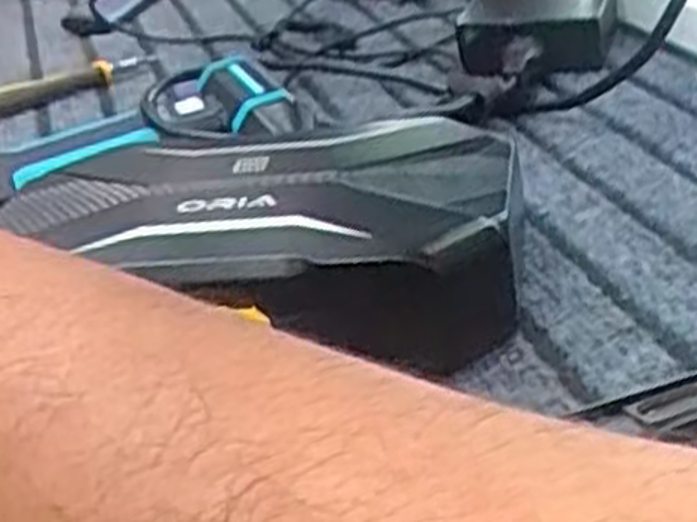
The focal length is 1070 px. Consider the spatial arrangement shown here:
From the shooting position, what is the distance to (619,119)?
486 mm

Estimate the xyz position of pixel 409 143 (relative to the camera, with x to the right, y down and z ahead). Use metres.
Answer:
(0.022, -0.042, 0.378)

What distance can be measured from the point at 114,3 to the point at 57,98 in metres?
0.106

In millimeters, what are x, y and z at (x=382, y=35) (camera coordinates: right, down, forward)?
(20, -134, 634)

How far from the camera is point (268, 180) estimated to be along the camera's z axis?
1.214ft

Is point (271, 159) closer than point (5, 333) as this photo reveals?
No

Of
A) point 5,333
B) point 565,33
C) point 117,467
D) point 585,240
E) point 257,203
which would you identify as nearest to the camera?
point 117,467

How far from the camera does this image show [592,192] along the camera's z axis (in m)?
0.429

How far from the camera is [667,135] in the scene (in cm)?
46.2

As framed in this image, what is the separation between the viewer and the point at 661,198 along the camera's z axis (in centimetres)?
41.0

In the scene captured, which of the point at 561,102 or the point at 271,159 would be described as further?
the point at 561,102

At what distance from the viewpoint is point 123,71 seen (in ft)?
2.189

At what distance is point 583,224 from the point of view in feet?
1.339

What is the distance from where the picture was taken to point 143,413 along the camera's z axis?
132 millimetres

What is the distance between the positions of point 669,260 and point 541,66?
0.625ft

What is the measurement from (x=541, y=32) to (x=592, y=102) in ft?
0.207

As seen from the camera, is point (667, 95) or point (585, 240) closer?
point (585, 240)

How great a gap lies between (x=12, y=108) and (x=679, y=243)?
1.295ft

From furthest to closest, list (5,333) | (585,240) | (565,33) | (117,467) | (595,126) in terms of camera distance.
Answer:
(565,33) → (595,126) → (585,240) → (5,333) → (117,467)

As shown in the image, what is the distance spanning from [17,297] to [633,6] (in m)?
0.477

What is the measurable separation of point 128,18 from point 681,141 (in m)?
0.447

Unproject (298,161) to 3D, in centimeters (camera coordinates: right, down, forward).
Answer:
(-1.7, -3.5, 37.3)

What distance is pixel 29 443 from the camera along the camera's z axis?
5.41 inches
